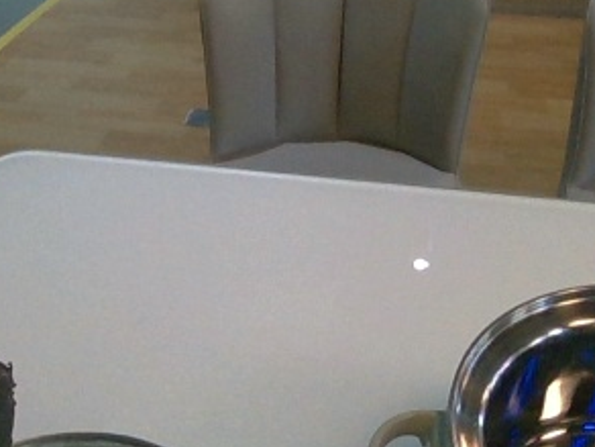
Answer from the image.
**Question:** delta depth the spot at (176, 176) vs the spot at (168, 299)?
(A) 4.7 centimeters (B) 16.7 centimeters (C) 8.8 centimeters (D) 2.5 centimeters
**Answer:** B

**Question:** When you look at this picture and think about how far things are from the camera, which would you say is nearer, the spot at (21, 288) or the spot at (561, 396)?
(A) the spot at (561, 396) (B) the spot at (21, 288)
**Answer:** A

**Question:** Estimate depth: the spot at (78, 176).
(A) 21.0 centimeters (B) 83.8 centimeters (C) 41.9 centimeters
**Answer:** B

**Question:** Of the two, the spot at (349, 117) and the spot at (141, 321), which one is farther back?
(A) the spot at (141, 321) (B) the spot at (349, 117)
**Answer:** B

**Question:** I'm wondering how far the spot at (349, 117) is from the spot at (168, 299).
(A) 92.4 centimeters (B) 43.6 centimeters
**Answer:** A

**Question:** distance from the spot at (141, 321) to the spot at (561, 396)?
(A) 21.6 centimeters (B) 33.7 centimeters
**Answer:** B

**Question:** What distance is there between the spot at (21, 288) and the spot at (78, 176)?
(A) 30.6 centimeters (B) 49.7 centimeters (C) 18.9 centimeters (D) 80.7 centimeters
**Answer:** C

